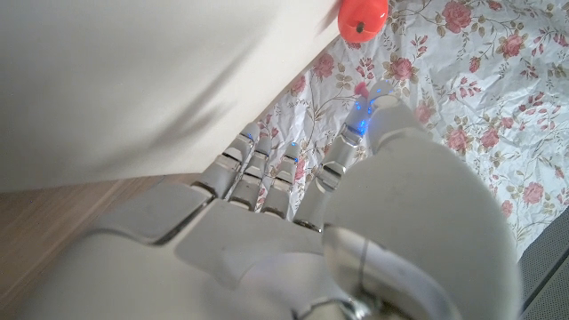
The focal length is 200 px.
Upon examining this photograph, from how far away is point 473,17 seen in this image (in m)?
0.53

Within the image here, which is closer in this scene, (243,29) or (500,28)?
(243,29)

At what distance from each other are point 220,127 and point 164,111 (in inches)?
4.72

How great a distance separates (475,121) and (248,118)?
0.62 metres

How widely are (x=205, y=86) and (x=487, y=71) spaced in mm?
740

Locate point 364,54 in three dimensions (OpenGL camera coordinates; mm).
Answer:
(208, 280, -536)

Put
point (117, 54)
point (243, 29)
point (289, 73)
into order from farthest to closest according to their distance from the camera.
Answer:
1. point (289, 73)
2. point (243, 29)
3. point (117, 54)

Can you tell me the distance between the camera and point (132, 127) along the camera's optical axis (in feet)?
0.37

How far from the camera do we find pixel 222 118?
225 millimetres

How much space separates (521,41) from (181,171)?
2.895 feet

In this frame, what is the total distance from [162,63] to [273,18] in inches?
3.51

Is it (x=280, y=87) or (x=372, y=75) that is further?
(x=372, y=75)

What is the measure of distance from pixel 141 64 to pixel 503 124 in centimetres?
81.7

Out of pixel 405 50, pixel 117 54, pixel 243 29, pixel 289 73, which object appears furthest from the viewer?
pixel 405 50

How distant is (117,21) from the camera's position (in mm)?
65

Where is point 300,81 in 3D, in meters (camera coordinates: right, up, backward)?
(0.033, 0.212, -0.531)

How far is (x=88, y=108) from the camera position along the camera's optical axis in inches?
3.17

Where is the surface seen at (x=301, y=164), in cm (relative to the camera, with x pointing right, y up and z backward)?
(3.8, 0.6, -54.5)

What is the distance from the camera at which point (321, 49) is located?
351 millimetres

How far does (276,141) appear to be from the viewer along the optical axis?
53.2 centimetres

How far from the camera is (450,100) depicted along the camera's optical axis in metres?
0.54

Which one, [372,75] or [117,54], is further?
[372,75]

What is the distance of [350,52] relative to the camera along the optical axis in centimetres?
53.4
